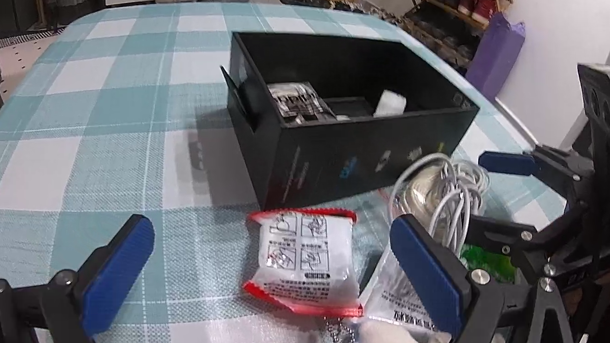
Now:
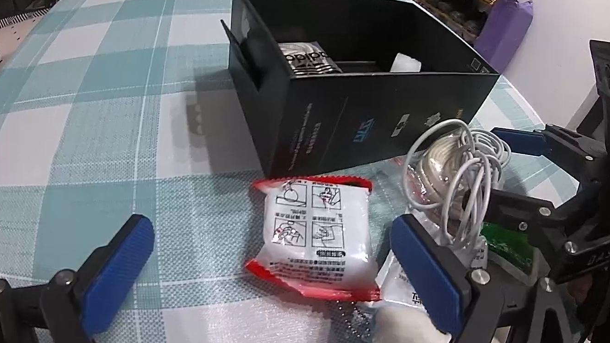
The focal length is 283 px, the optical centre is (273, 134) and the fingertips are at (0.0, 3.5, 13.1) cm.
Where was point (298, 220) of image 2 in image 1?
[288, 247]
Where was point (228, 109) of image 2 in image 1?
[227, 147]
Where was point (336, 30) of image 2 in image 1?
[327, 70]
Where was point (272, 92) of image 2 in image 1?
[266, 135]
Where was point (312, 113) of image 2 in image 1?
[301, 154]
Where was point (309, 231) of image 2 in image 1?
[299, 257]
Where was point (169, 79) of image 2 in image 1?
[172, 116]
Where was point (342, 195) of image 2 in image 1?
[328, 225]
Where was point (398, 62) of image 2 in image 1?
[384, 100]
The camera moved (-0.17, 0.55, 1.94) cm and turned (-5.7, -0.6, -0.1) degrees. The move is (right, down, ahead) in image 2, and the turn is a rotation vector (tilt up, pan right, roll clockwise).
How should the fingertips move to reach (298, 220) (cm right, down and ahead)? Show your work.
Match in image 1: (288, 247)
Lens distortion: small
With the camera's turn undone = (288, 247) rotated by (5.7, 0.6, 0.1) degrees = (290, 216)
Disparity in x = 290 − 298 = -8 px, too small to triangulate
Estimated depth ≈ 12.0 cm
Right of the camera ≈ 1.1 cm
Down from the camera ≈ 3.8 cm
Offset = (right, down, depth) − fingertips = (1.1, 3.8, 12.0) − (0.0, 3.5, 13.1) = (1.1, 0.3, -1.1) cm
Between the fingers? yes
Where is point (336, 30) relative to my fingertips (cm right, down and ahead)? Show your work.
Match in image 1: (327, 70)
Lens distortion: too large to triangulate
Estimated depth ≈ 22.8 cm
Right of the camera ≈ 5.4 cm
Down from the camera ≈ -9.0 cm
Offset = (right, down, depth) − fingertips = (5.4, -9.0, 22.8) − (0.0, 3.5, 13.1) = (5.4, -12.5, 9.7) cm
Between the fingers? no
